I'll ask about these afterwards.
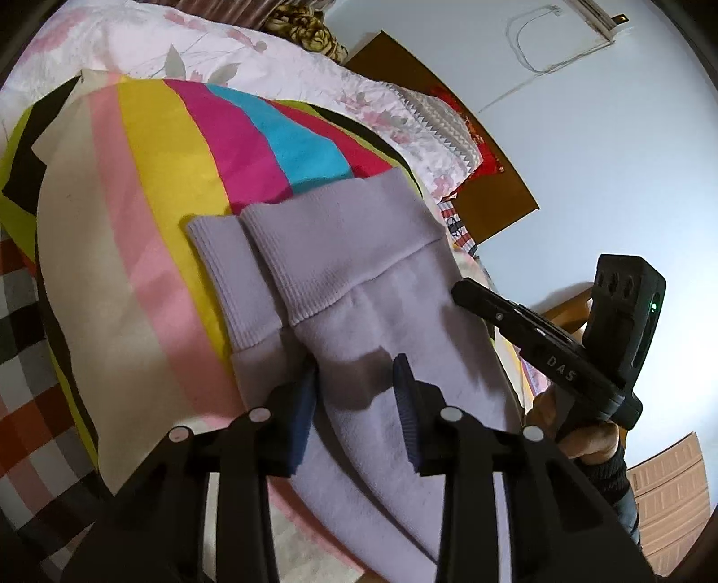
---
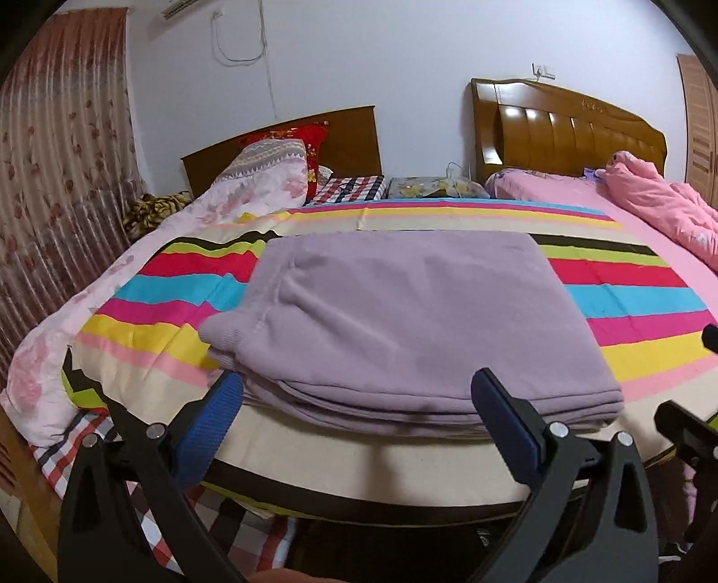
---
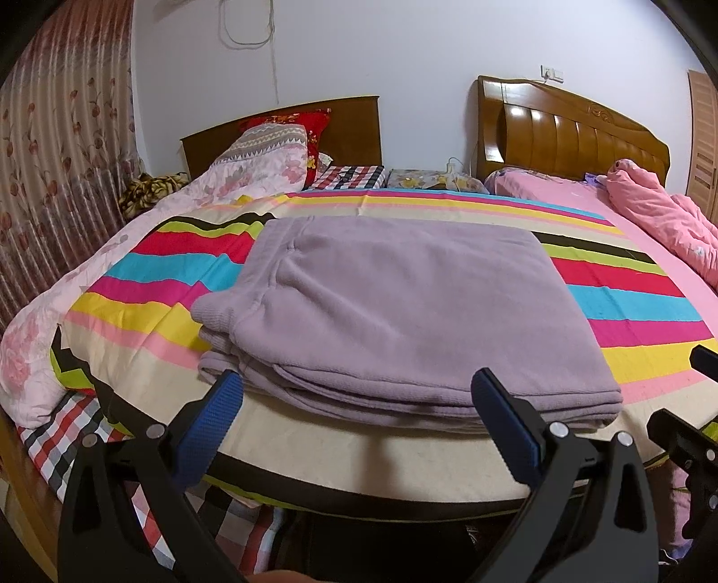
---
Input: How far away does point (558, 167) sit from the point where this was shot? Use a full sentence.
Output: Seen from the camera, point (558, 167) lies at a depth of 124.4cm.
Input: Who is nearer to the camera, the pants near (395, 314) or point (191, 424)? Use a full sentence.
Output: For the pants near (395, 314) versus point (191, 424), closer to the camera is point (191, 424).
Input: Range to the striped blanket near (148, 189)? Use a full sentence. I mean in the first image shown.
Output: The depth of the striped blanket near (148, 189) is 9.5cm.
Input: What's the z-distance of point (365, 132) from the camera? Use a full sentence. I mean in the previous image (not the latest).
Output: From where the picture was taken, point (365, 132) is about 148.8cm away.
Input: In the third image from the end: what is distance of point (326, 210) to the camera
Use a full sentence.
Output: Measured from the camera, point (326, 210) is 14.2cm away.
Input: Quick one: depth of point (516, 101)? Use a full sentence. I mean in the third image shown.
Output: Seen from the camera, point (516, 101) lies at a depth of 113.3cm.
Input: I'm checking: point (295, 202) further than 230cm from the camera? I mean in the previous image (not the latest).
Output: no
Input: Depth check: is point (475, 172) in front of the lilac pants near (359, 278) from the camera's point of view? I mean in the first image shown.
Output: no
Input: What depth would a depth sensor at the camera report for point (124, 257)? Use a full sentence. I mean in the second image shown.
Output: The estimated depth of point (124, 257) from the camera is 87.9cm.
